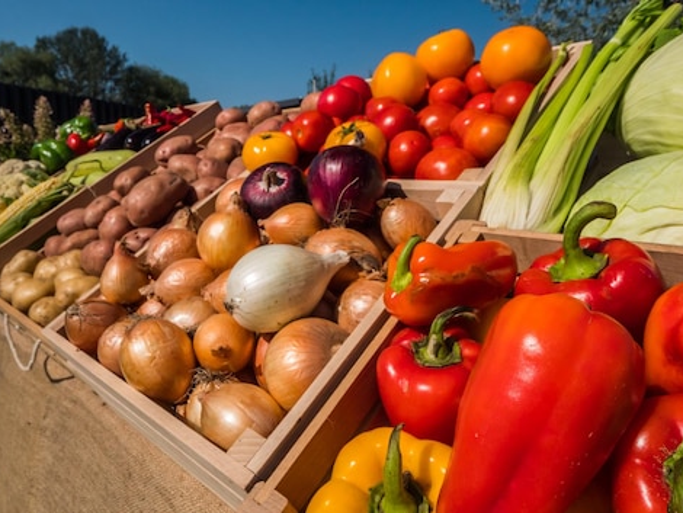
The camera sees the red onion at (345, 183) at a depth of four hundred eighty-five millimetres.
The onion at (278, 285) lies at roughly four hundred eight millimetres from the camera.
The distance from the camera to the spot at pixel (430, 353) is three hundred twenty-six millimetres.
